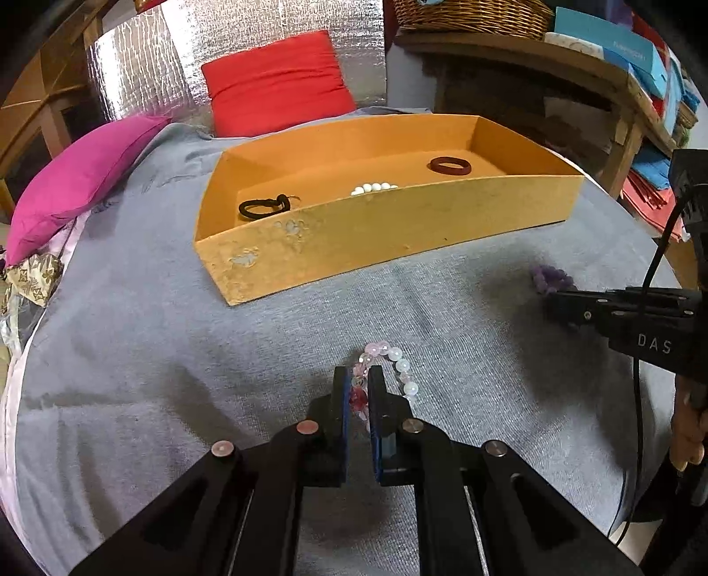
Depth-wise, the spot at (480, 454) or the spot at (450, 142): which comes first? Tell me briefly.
The spot at (480, 454), it seems.
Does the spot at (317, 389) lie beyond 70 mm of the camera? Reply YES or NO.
YES
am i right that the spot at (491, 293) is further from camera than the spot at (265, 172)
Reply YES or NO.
NO
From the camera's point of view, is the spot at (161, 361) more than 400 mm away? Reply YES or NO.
NO
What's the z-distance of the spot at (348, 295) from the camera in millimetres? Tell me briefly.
Roughly 187 mm from the viewpoint.
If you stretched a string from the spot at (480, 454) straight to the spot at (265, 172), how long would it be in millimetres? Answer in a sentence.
I'd say 348 mm.
